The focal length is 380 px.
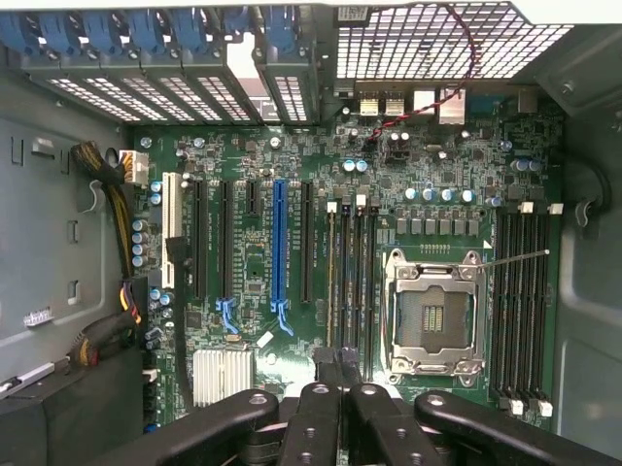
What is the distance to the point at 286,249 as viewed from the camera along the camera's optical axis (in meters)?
0.290

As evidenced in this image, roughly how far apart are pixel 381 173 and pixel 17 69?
224 mm

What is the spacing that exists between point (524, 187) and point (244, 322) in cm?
23.3

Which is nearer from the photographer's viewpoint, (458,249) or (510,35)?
(510,35)

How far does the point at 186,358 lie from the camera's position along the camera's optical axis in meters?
0.297

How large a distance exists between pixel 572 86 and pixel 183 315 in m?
0.294

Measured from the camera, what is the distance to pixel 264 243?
0.958 feet

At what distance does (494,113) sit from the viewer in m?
0.278

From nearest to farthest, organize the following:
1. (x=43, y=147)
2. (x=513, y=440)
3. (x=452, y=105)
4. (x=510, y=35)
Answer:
(x=513, y=440) < (x=510, y=35) < (x=43, y=147) < (x=452, y=105)

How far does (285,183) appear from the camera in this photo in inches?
11.19

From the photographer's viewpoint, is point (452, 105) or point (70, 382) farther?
point (452, 105)

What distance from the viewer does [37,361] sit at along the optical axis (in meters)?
0.211

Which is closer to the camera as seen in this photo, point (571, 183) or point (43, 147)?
point (43, 147)

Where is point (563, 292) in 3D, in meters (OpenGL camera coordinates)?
(0.186, -0.040, -0.279)

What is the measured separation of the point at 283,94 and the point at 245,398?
0.173 metres

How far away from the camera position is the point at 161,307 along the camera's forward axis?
29.7cm

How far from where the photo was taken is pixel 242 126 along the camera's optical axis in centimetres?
29.0

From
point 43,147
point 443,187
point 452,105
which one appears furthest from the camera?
point 443,187

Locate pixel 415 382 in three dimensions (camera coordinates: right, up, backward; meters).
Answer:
(0.080, -0.110, -0.289)

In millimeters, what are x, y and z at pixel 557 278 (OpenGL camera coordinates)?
(183, -30, -281)

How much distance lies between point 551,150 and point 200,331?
11.68 inches

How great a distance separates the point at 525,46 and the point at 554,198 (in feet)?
0.416

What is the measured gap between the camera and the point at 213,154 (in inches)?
11.48
